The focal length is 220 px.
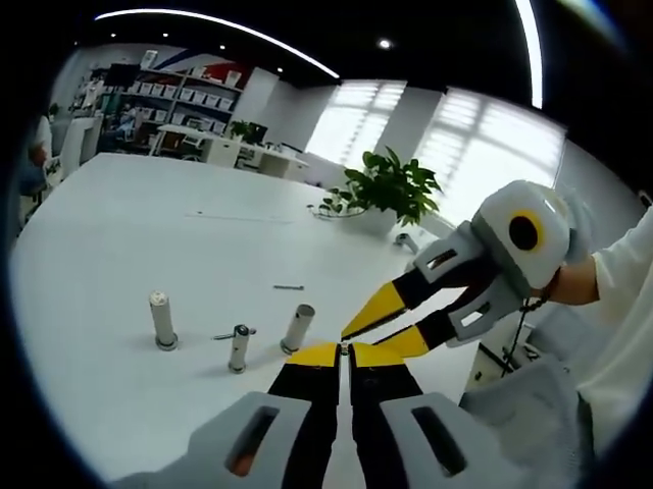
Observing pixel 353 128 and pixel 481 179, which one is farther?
pixel 353 128

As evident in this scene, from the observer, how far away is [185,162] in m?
0.722

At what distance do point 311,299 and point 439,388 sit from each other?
0.252 m

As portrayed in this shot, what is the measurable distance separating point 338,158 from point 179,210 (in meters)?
3.567

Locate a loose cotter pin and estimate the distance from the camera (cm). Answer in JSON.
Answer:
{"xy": [290, 287], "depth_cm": 34.3}

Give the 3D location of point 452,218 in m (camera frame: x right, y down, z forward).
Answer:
(1.305, -0.344, 2.254)

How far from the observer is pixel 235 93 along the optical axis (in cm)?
362.4

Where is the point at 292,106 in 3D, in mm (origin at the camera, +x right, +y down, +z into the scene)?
(-1254, -3720, 4678)

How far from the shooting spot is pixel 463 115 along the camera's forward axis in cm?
205.8

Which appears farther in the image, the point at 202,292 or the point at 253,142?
the point at 253,142

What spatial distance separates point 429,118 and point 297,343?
309.5cm

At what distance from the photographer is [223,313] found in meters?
0.232

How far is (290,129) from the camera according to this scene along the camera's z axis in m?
4.650

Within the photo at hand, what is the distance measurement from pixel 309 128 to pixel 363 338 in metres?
4.795

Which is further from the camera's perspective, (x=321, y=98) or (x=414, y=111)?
(x=321, y=98)

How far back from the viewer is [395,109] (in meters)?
2.709

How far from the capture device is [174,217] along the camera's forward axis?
350 millimetres

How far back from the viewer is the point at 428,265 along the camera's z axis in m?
0.144
